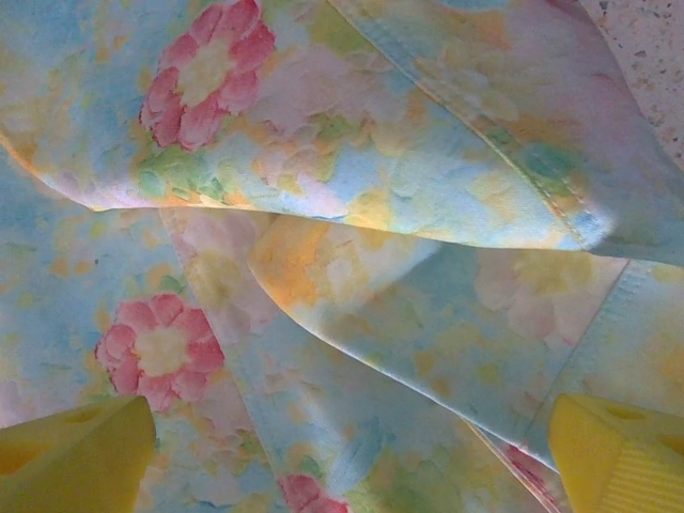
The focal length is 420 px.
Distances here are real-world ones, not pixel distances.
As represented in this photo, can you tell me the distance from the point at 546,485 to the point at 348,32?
147 millimetres

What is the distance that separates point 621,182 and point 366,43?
66 millimetres

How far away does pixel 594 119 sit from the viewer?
94 mm

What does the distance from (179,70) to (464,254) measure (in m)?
0.11

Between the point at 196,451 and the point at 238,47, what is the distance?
14.2 centimetres

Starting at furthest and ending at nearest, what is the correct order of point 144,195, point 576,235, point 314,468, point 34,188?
point 34,188 > point 314,468 > point 144,195 > point 576,235

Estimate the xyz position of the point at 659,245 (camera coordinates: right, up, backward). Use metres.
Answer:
(0.066, 0.003, -0.087)

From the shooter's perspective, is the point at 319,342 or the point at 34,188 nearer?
the point at 319,342

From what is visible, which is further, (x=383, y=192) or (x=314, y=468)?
(x=314, y=468)

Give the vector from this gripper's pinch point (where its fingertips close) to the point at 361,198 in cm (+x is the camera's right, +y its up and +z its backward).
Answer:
(0.3, 4.9, -0.6)

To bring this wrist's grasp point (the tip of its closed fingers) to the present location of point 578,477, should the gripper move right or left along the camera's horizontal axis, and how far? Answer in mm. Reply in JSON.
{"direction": "right", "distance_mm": 46}

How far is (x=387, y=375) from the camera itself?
140 mm

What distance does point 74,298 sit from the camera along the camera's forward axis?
17.1cm

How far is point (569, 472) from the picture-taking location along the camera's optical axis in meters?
0.09

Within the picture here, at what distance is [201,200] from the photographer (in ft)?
0.39

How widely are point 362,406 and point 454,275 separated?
58 millimetres

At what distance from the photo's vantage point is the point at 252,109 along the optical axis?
0.11m

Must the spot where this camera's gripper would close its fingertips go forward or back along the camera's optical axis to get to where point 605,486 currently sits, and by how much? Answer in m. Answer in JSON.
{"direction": "back", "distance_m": 0.018}

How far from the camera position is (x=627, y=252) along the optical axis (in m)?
0.09

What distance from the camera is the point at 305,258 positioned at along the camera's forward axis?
0.14m

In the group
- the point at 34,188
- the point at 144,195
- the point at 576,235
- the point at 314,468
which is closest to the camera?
the point at 576,235

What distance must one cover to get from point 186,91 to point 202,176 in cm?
2.9

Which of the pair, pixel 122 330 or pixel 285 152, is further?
pixel 122 330

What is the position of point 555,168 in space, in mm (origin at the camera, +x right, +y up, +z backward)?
(45, 20, -88)

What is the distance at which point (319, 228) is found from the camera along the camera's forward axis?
135mm

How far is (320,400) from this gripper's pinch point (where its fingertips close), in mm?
65

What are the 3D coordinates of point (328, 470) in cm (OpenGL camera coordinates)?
(-0.5, -7.7, -15.2)
